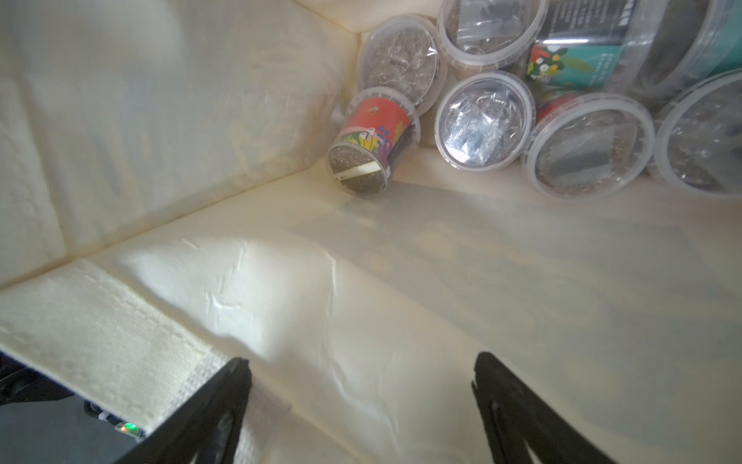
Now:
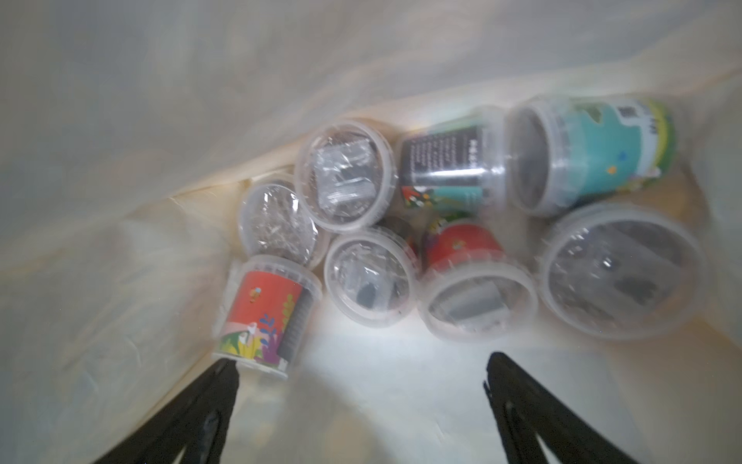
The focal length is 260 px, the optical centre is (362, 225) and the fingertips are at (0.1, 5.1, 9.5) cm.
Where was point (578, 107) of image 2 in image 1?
out of view
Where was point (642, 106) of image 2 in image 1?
out of view
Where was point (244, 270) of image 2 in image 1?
[362, 95]
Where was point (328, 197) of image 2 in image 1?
[470, 29]
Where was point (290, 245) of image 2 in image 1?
[406, 85]
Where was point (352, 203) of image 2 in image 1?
[492, 40]
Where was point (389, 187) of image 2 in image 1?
[536, 29]
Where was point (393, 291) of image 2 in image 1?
[500, 140]
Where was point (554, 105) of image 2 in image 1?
out of view
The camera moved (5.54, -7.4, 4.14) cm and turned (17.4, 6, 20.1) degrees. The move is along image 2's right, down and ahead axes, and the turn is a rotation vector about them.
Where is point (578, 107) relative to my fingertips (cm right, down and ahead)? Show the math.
In image 1: out of view, so can't triangulate
Depth ~ 13.0 cm
Right of the camera ~ 10.8 cm
Down from the camera ~ -5.5 cm
Offset = (right, down, depth) - fingertips = (10.8, -5.5, 13.0) - (0.1, 5.1, 9.5) = (10.7, -10.6, 3.5) cm
Between the fingers? no
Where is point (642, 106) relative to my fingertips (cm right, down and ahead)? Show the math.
In image 1: out of view, so can't triangulate
Depth ~ 12.2 cm
Right of the camera ~ 13.2 cm
Down from the camera ~ -5.2 cm
Offset = (right, down, depth) - fingertips = (13.2, -5.2, 12.2) - (0.1, 5.1, 9.5) = (13.1, -10.3, 2.7) cm
Between the fingers? no
